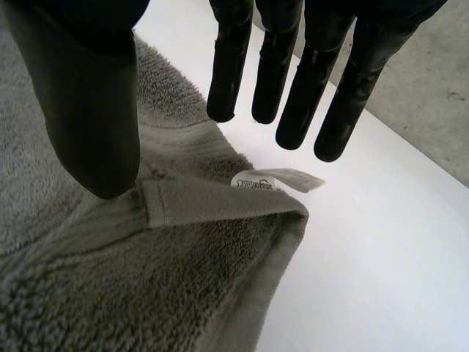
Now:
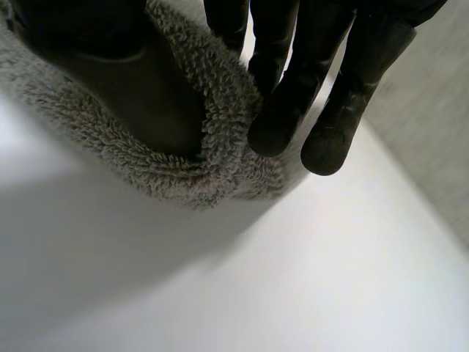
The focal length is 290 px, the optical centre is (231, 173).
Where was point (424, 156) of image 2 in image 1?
[418, 85]
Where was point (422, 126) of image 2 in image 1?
[408, 56]
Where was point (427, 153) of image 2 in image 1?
[420, 81]
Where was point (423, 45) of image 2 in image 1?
out of view
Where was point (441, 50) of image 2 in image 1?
out of view
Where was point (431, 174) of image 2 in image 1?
[430, 101]
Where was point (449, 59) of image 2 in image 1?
out of view
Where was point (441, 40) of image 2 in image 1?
out of view
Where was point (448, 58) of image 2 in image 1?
out of view
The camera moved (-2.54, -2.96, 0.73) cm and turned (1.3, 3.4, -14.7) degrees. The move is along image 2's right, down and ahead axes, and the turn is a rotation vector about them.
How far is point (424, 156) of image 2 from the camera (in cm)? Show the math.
Match in image 1: (418, 85)
Lens distortion: small
Without the rotation = (418, 85) rotated by (-1.3, -3.4, 14.7) degrees = (408, 141)
Disparity in x = 408 - 424 = -16 px
Pixels from centre = 408 - 231 = 177 px
Depth = (focal length · move right - pixels from centre · move ahead) / disparity = (290 · (-2.54) - 177 · 0.73) / (-16) = (-736.6 - 129.21) / (-16) = -865.81 / (-16) = 54.1 cm
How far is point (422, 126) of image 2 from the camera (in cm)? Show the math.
Match in image 1: (408, 56)
Lens distortion: small
Without the rotation = (408, 56) rotated by (-1.3, -3.4, 14.7) degrees = (406, 112)
Disparity in x = 406 - 422 = -16 px
Pixels from centre = 406 - 231 = 175 px
Depth = (focal length · move right - pixels from centre · move ahead) / disparity = (290 · (-2.54) - 175 · 0.73) / (-16) = (-736.6 - 127.75) / (-16) = -864.35 / (-16) = 54.0 cm
